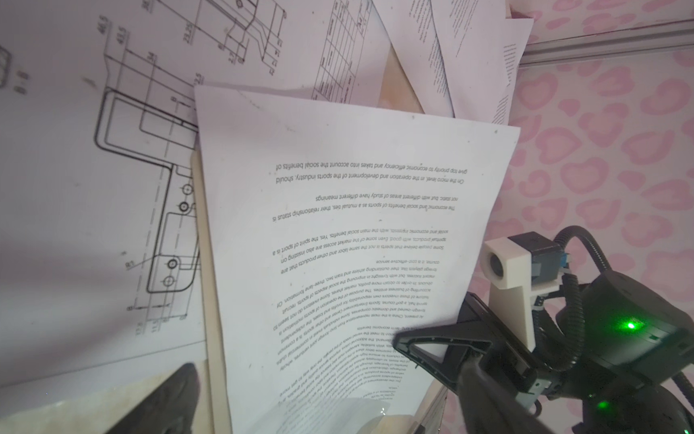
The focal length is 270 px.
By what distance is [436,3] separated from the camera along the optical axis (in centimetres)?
24.7

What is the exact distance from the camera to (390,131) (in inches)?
6.86

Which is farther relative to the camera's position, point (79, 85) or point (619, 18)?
point (619, 18)

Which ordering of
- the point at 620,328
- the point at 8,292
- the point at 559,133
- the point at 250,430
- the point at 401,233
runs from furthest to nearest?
the point at 559,133 > the point at 620,328 > the point at 401,233 > the point at 250,430 > the point at 8,292

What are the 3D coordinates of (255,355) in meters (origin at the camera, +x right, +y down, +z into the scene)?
(-0.053, 0.074, 0.150)

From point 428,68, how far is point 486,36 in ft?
0.621

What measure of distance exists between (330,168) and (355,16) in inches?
3.41

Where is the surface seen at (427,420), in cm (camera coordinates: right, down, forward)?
(17.1, 40.7, 58.2)

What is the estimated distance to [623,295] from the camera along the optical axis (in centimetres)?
23.4

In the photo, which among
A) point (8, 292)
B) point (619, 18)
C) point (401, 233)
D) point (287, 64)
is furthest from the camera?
point (619, 18)

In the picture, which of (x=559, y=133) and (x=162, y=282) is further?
(x=559, y=133)

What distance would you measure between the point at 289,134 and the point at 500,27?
43.5cm

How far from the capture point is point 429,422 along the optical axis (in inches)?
23.45

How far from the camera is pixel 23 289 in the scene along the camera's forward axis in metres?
0.072

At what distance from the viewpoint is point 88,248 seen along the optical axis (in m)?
0.083

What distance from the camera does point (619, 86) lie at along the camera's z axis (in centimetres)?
56.9

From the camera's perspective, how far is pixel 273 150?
135mm

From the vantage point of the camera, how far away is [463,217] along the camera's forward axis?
0.215 m

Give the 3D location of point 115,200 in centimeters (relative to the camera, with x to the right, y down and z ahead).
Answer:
(-7.9, -0.5, 8.7)

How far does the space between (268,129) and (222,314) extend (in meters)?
0.088

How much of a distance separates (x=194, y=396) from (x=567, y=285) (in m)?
0.277

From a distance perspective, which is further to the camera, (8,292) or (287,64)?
(287,64)

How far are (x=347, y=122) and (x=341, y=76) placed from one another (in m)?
0.028
